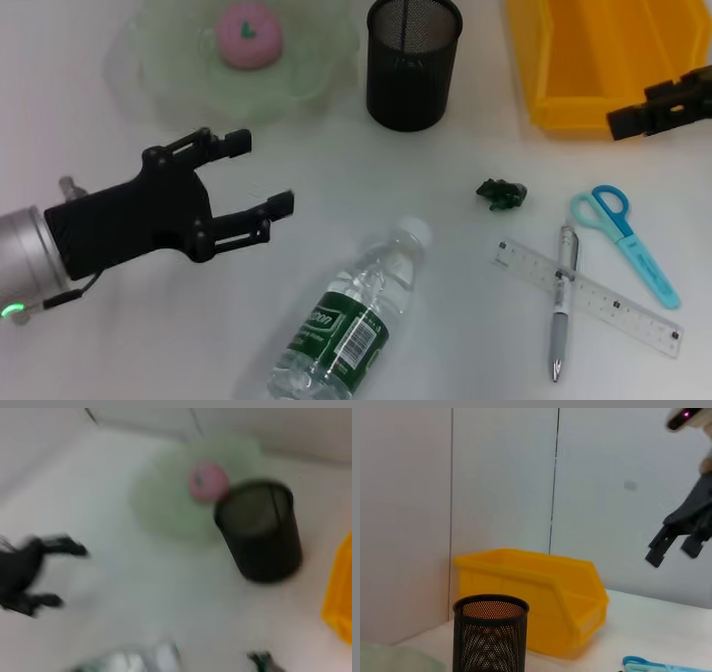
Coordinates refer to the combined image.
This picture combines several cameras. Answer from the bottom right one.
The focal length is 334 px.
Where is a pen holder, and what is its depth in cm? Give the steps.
Location: (490, 636)
Edges: (453, 632), (526, 633)
Apparent span = sqrt((526 - 453)**2 + (633 - 632)**2) = 73 px
True span ~ 7.6 cm
Depth = focal length * true span / apparent span = 334 * 7.6 / 73 = 34.8 cm
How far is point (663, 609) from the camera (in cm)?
71.8
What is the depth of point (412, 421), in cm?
45.5
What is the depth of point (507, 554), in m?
0.63
